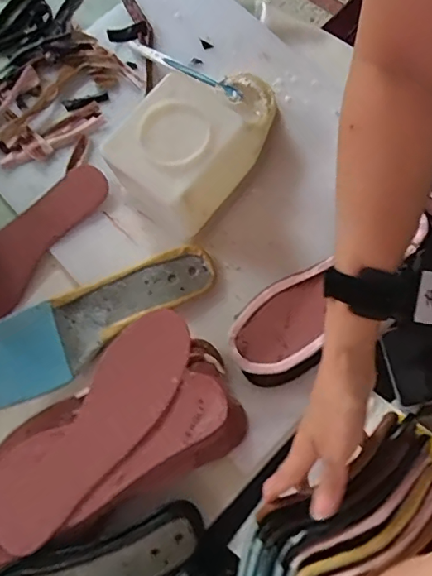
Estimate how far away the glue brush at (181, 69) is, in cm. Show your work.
Edges: (129, 42), (243, 98)
Actual span across the line of sight ≈ 15.1 cm
Apparent span = √((243 - 129)² + (98 - 42)²) = 127 px
Focal length ≈ 500 px
Distance from the camera = focal length · actual span / apparent span = 500 · 15.1 / 127 = 59.4 cm
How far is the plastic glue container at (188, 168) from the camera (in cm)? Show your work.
Edges: (257, 77), (143, 214)
Actual span across the line of sight ≈ 18.7 cm
Apparent span = √((257 - 143)² + (214 - 77)²) = 178 px
Distance from the camera = focal length · actual span / apparent span = 500 · 18.7 / 178 = 52.5 cm
